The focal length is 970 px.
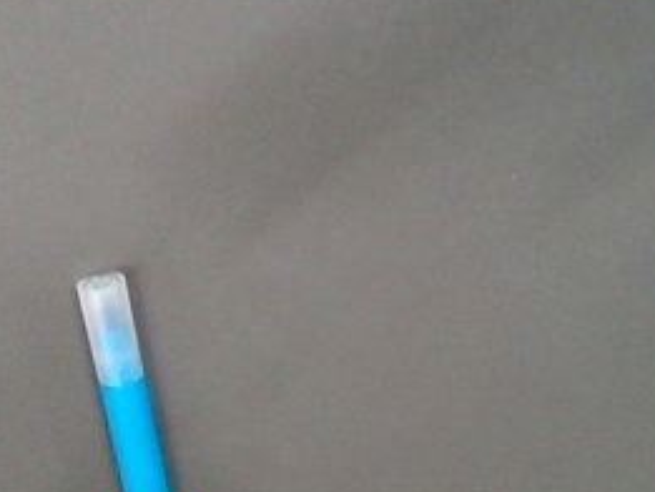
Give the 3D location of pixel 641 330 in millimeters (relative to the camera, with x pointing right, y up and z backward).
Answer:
(119, -33, -384)

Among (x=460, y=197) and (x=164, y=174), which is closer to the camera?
(x=164, y=174)

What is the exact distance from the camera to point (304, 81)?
308 mm

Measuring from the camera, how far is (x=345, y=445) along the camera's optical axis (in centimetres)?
36.0

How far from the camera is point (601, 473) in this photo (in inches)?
15.90

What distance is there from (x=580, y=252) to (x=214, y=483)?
0.514ft

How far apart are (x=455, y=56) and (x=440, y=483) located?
6.44 inches

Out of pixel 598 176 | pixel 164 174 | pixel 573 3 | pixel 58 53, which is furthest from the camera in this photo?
pixel 598 176

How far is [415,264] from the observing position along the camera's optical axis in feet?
1.125

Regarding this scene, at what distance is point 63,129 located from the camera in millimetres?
289

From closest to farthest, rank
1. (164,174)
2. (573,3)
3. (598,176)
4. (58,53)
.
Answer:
(58,53)
(164,174)
(573,3)
(598,176)

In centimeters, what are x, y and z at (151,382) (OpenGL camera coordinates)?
(-6.1, -4.7, -32.7)

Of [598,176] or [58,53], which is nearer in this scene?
[58,53]

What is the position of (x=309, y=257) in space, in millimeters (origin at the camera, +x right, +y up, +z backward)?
(-7, -4, -329)

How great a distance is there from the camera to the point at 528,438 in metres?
0.386

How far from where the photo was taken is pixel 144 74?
29.1 cm

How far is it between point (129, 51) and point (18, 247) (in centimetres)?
6.9

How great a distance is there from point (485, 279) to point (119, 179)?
0.136 m

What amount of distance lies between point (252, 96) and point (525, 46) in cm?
9.2

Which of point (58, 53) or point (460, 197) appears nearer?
point (58, 53)

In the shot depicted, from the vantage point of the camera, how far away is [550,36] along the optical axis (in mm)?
330

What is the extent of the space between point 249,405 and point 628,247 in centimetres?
15.0

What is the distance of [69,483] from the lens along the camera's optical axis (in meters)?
0.330
